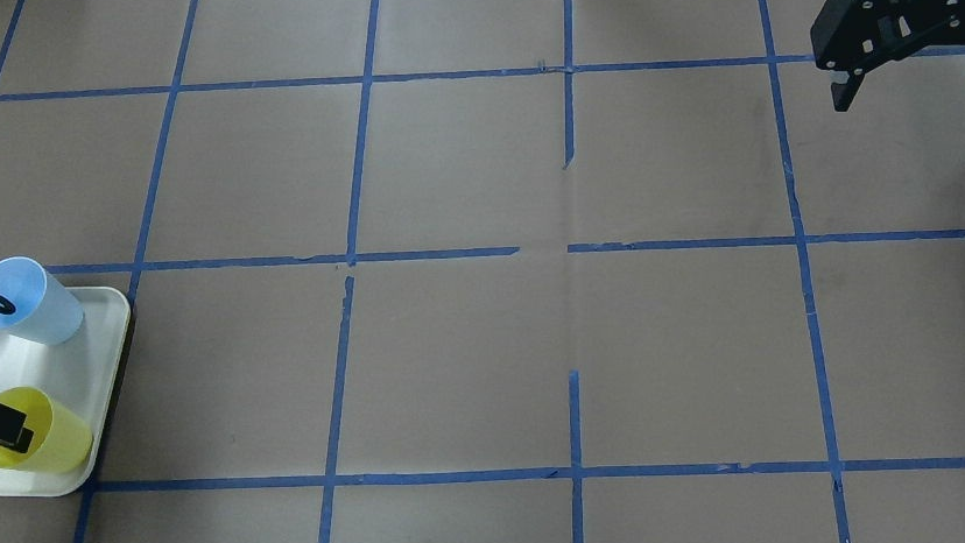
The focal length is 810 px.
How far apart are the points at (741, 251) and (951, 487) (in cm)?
30.1
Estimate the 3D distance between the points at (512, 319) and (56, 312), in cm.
46.2
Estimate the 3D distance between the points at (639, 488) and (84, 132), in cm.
78.0
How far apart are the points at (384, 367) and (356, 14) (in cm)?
47.5
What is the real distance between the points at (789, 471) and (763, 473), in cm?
2.4
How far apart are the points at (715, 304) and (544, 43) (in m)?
0.388
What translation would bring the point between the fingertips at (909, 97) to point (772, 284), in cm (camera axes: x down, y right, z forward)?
13.0, 0.0, 33.1
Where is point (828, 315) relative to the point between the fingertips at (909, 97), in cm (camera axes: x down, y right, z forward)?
16.1, 5.3, 31.3
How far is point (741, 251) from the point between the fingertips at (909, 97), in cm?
35.9
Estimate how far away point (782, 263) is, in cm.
86.5
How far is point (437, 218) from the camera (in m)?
0.909
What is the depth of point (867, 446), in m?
0.778
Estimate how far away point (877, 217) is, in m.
0.878
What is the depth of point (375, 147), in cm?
95.0
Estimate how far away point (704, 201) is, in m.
0.897
